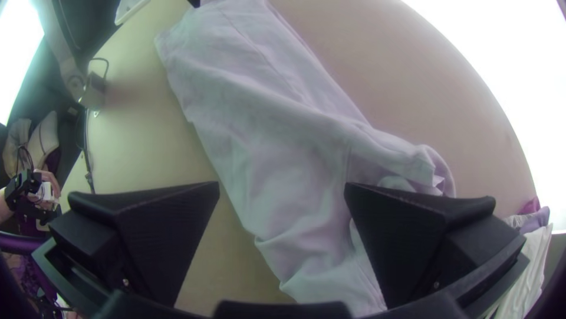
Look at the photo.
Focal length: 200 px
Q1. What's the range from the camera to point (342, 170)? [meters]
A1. 0.190 m from the camera.

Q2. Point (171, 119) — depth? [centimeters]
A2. Roughly 28.5 cm from the viewpoint.

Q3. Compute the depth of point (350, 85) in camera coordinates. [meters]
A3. I'd estimate 0.261 m.

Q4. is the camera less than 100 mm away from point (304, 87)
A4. No

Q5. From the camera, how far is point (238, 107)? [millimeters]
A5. Approximately 227 mm.

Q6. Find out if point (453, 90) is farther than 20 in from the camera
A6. No

